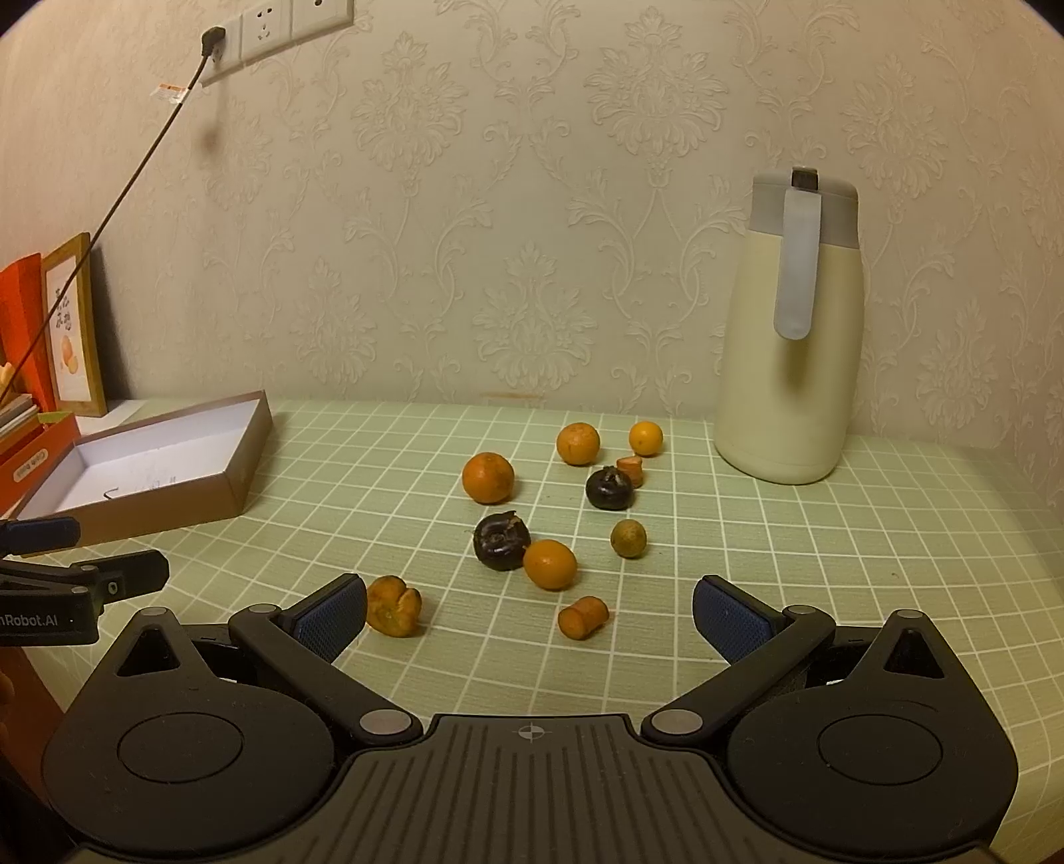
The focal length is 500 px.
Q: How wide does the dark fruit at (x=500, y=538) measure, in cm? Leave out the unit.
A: 3.9
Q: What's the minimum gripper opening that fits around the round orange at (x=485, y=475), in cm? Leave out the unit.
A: 4.2
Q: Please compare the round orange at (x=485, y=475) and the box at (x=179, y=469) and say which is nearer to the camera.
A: round orange
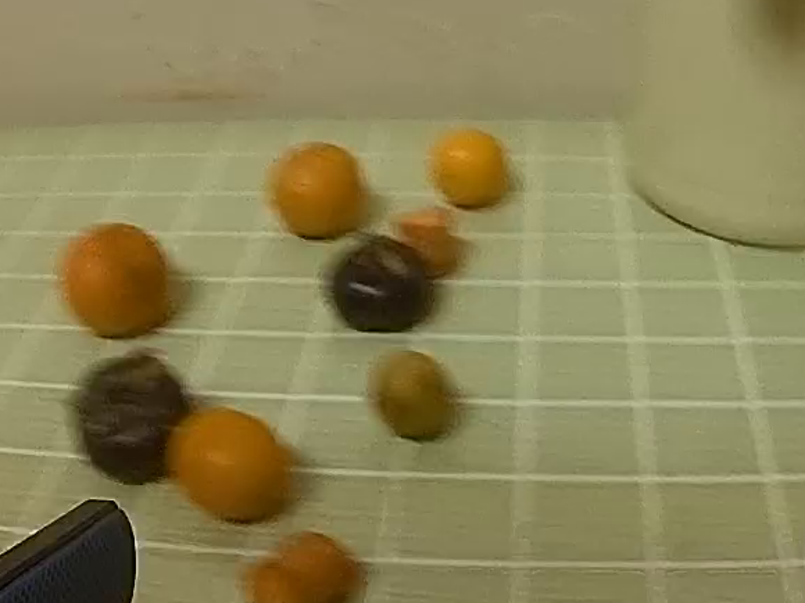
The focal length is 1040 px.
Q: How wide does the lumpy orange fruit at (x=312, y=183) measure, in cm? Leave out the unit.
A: 3.8
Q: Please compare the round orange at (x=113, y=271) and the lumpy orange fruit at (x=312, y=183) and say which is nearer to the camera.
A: round orange
